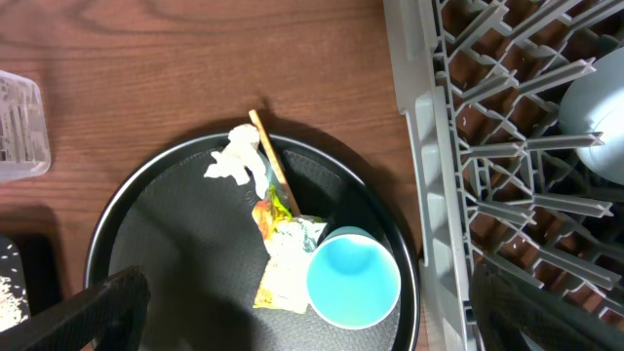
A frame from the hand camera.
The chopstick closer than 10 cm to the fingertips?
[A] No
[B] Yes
[A] No
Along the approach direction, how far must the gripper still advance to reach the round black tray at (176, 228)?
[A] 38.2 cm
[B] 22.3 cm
[B] 22.3 cm
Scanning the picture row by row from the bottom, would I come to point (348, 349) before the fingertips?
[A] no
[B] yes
[B] yes
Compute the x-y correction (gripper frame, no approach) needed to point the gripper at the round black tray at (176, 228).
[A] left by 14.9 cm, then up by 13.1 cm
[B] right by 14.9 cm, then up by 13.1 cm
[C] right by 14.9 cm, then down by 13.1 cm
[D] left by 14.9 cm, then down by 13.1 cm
[D] left by 14.9 cm, then down by 13.1 cm
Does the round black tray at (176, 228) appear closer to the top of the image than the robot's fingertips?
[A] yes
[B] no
[A] yes
